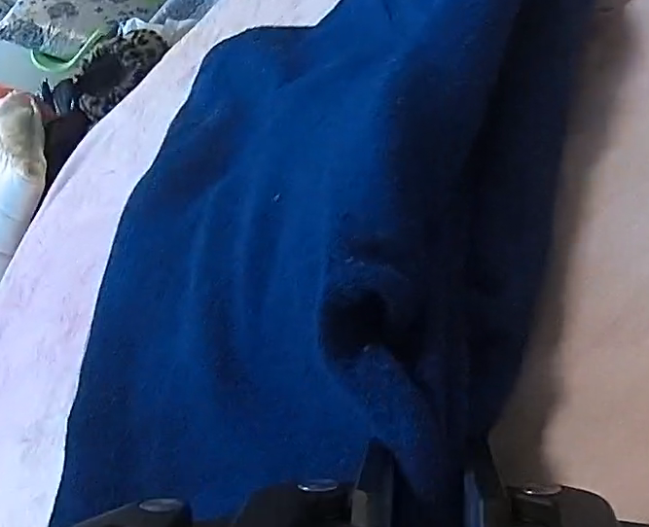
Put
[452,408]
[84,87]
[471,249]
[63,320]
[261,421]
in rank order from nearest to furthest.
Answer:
[452,408], [471,249], [261,421], [63,320], [84,87]

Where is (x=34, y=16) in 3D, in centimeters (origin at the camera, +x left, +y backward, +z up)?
(100.3, -222.7, 83.3)

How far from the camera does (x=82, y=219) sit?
0.65 m

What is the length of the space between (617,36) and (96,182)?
59.6 cm

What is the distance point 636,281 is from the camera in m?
0.14

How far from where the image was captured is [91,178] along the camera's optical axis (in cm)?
72.3

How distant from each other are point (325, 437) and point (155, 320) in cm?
11.5

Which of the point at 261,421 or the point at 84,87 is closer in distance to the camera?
the point at 261,421

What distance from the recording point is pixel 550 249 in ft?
0.54

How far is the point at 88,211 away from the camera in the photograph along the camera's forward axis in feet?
2.15

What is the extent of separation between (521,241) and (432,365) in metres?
0.05

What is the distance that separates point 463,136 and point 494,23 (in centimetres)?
3.6

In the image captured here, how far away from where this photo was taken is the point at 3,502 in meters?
0.44

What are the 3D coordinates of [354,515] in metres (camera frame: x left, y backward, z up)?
(-0.004, -0.096, -0.035)

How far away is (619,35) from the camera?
187mm

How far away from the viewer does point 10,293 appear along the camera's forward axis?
30.96 inches

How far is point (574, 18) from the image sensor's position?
183 mm

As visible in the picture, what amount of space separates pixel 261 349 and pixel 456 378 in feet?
0.28

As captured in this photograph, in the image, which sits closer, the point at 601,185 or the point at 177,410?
the point at 601,185

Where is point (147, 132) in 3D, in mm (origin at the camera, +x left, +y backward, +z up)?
(161, -636, 117)

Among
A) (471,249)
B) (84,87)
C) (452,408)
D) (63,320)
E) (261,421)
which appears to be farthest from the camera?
(84,87)

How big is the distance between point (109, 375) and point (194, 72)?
1.391ft

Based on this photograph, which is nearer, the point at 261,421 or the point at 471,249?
the point at 471,249
